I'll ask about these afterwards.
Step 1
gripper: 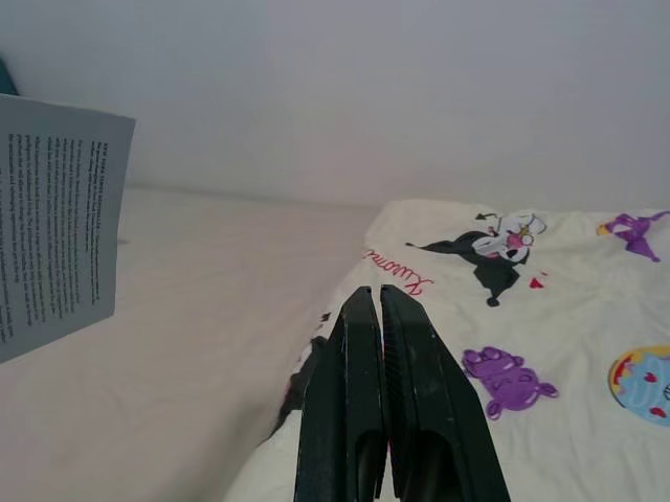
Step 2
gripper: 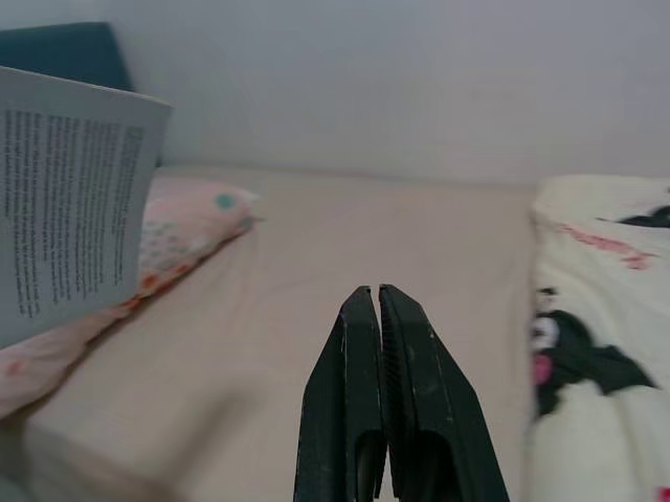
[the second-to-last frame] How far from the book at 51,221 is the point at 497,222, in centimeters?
approx. 70.7 centimeters
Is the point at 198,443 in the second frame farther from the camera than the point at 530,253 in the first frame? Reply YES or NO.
NO
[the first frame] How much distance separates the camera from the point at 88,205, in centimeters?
approx. 24.2 centimeters
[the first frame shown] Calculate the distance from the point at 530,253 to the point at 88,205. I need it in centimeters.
approx. 65.4 centimeters
